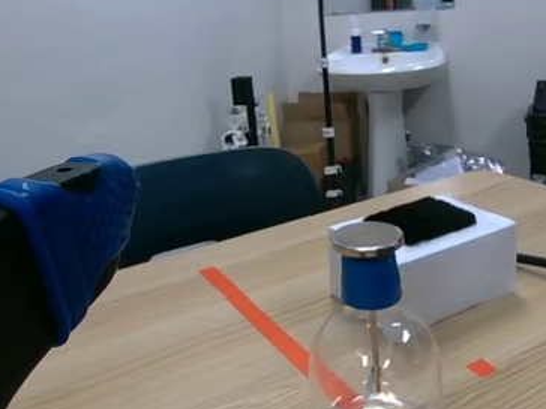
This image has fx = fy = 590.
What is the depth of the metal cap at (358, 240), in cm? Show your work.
Physical size ≈ 4.5 cm
Edge pixels: (332, 240), (402, 240)
Apparent size = 402 − 332 = 70 px
Depth = focal length × physical size / apparent size = 590 × 4.5 / 70 = 37.9 cm
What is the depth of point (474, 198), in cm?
88.5
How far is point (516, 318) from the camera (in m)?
0.567
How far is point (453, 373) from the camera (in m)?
0.491
